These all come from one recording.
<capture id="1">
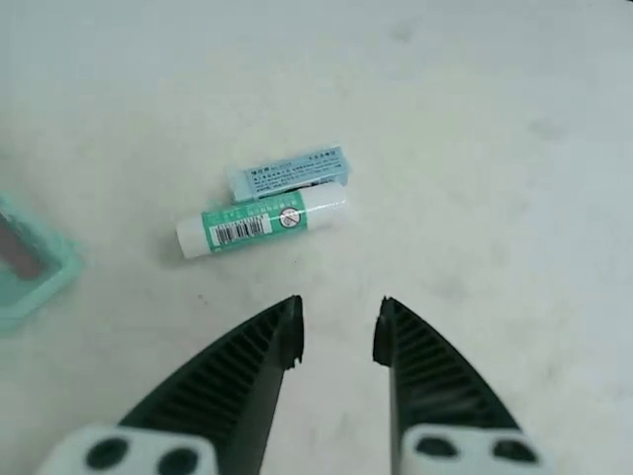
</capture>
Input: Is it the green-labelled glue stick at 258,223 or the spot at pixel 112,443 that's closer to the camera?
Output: spot at pixel 112,443
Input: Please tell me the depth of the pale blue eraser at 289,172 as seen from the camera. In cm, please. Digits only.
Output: 22.4
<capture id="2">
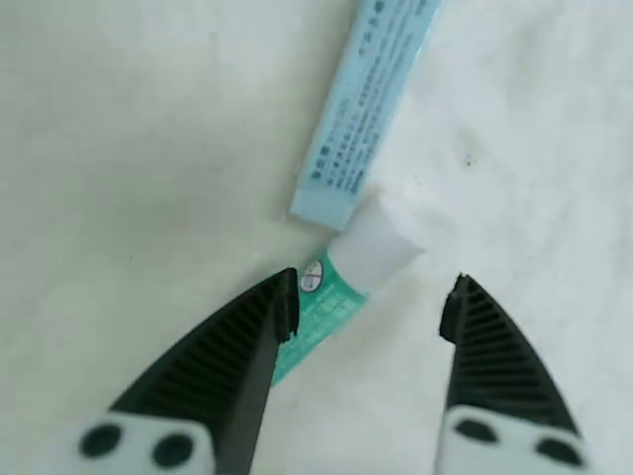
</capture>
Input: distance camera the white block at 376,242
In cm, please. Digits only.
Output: 14.1
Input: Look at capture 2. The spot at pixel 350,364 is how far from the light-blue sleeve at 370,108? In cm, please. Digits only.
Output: 9.3
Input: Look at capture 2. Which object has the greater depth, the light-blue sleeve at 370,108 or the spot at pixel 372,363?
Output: spot at pixel 372,363
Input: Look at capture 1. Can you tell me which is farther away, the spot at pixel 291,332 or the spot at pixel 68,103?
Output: spot at pixel 68,103
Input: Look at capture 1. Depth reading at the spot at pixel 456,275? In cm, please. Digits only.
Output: 23.6
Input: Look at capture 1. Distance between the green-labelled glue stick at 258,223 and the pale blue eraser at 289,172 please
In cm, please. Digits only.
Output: 3.1
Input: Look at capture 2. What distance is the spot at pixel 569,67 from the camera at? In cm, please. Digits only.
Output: 12.4
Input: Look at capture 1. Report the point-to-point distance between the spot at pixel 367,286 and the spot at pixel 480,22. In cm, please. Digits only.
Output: 21.0
